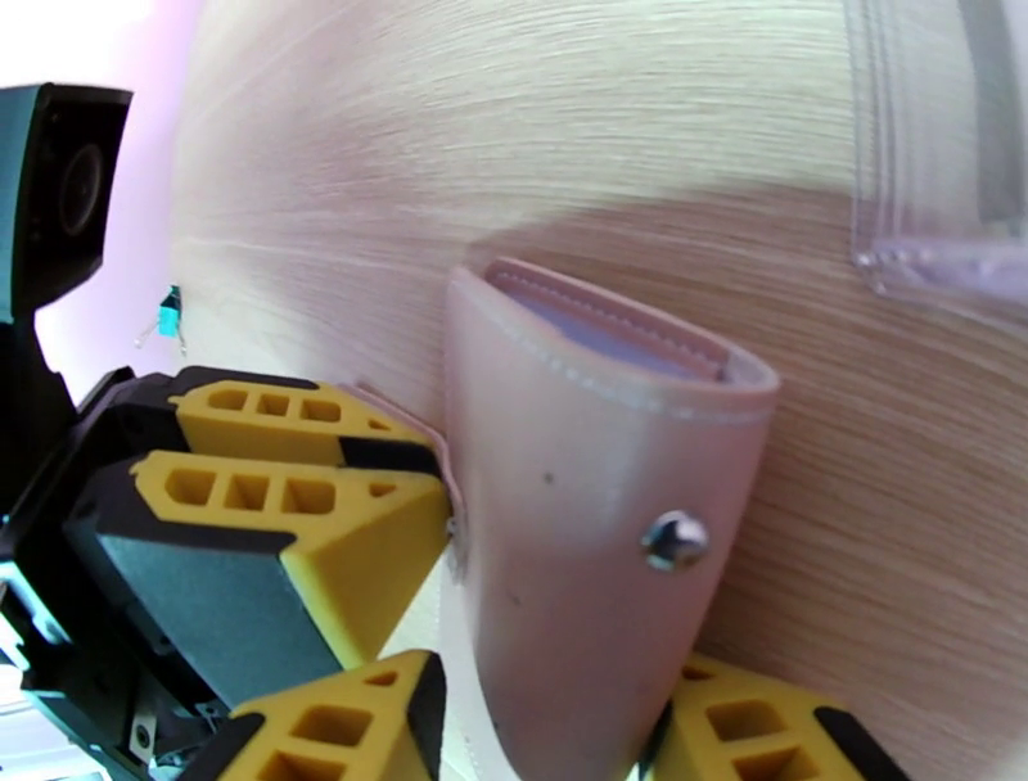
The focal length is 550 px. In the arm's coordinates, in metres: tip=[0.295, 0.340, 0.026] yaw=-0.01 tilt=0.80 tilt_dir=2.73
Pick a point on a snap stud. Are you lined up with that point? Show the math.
Snap stud: at (675, 538)
Where the gripper would land if lowered vertically: (542, 671)
Offset right in the image ≈ 0.030 m
Offset up in the image ≈ 0.040 m
Image right, in the arm's axes = (cos(yaw), sin(yaw)) = (cos(-0.01), sin(-0.01)) = (1.000, -0.010)
Image up, in the arm's axes = (-sin(yaw), cos(yaw)) = (0.010, 1.000)
Move = offset right · image right + offset up · image up = 0.030 · (1.000, -0.010) + 0.040 · (0.010, 1.000) = (0.030, 0.040) m
New position = tip + move = (0.295, 0.340) + (0.030, 0.040) = (0.325, 0.380) m
Length of the move = √(0.030² + 0.040²) = 0.050 m
Lined up (within 0.02 m)? 0.050 ≥ 0.02, so no
